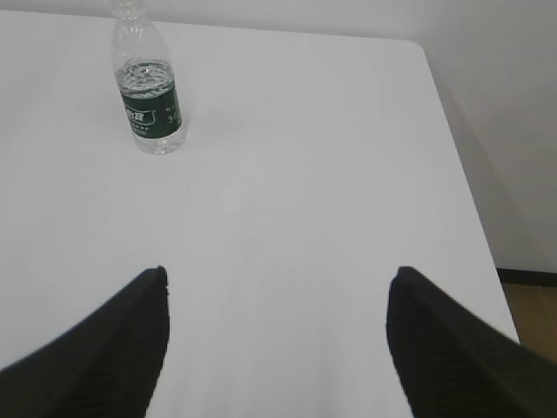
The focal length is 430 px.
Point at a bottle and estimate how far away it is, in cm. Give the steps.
Position in the image: (142, 67)
Opposite edges: (116, 81), (172, 70)
Apparent span = √((172 - 116)² + (81 - 70)²) = 57 px
Physical span ≈ 5.7 cm
Distance from the camera = focal length · physical span / apparent span = 430 · 5.7 / 57 = 43.0 cm
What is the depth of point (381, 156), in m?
0.517
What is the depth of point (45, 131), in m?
0.514
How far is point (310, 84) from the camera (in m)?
0.609
